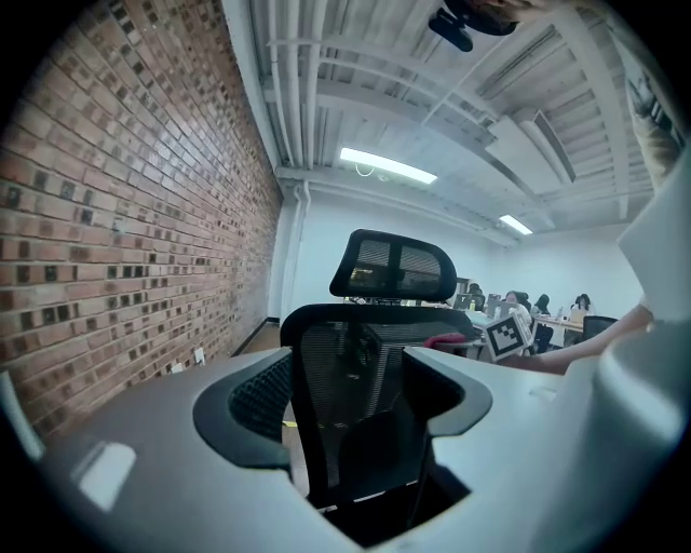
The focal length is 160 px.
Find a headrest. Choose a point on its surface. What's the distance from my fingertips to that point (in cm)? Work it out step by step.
Where the fingertips would meet: pixel (358, 346), depth ≈ 11.0 cm
Headrest: pixel (380, 264), depth ≈ 39.8 cm
Ahead = object depth - fingertip depth = 39.8 - 11.0 = 28.8 cm
Right of the fingertips ≈ 7.5 cm
Down from the fingertips ≈ -7.1 cm
Distance = sqrt(ahead^2 + right^2 + down^2) = sqrt(28.8^2 + 7.5^2 + (-7.1)^2) = 30.6 cm
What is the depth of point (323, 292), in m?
2.790
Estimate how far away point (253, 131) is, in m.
1.100
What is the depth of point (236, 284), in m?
1.477
